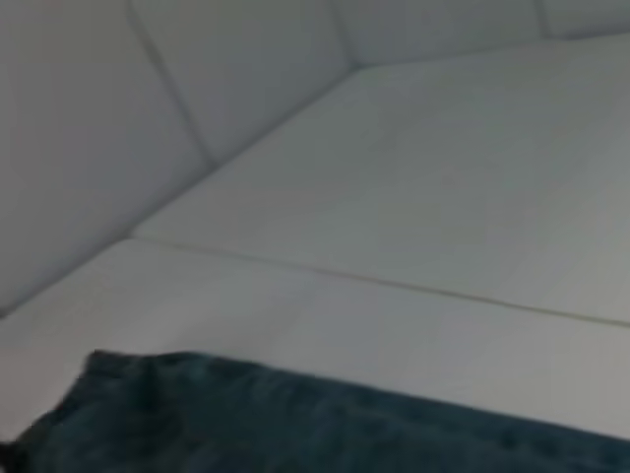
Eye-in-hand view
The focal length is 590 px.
**Question:** Need the farther of pixel <287, 92> and pixel <470, 272> from the camera.
**Answer:** Pixel <287, 92>.

**Question:** depth of pixel <297, 394>
**Answer:** 16.9 inches.

**Question:** What's the camera depth reading for pixel <553, 242>?
**Answer:** 18.5 inches.

